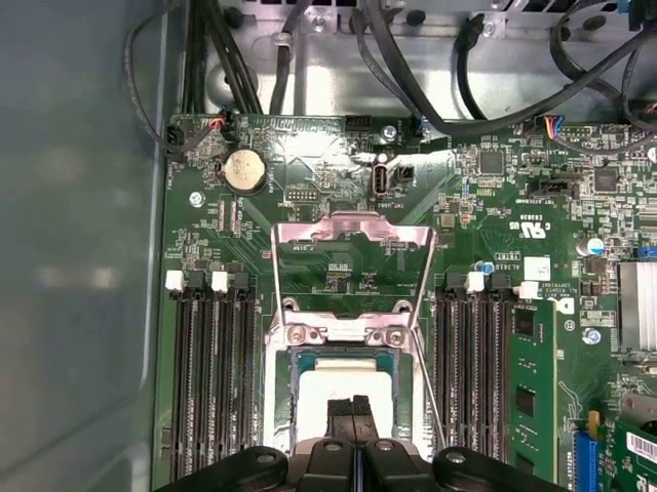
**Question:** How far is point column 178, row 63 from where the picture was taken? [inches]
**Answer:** Estimated at 8.4 inches.

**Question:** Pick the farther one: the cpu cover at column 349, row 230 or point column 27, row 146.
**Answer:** The cpu cover at column 349, row 230 is deeper.

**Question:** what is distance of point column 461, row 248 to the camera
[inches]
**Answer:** Depth: 7.9 inches.

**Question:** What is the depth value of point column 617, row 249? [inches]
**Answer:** I'd say 7.9 inches.

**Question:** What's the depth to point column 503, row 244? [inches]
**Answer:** The camera is 7.9 inches from point column 503, row 244.

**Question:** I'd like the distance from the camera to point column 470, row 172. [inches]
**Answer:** 8.0 inches or so.

